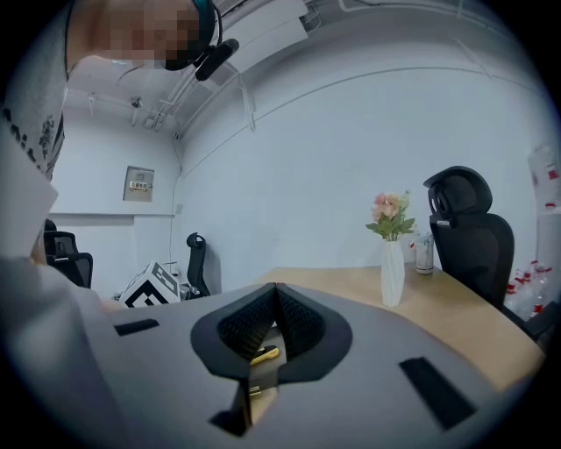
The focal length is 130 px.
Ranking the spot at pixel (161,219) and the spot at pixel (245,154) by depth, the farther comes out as the spot at pixel (161,219).
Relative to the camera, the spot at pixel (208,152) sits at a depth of 1.55 m.
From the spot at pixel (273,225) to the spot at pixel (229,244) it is 0.57 m.
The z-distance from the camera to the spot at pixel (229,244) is 1.31 m.
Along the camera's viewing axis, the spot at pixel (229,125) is 1.34 m out.
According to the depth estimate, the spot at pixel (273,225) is 1.04 m from the camera.
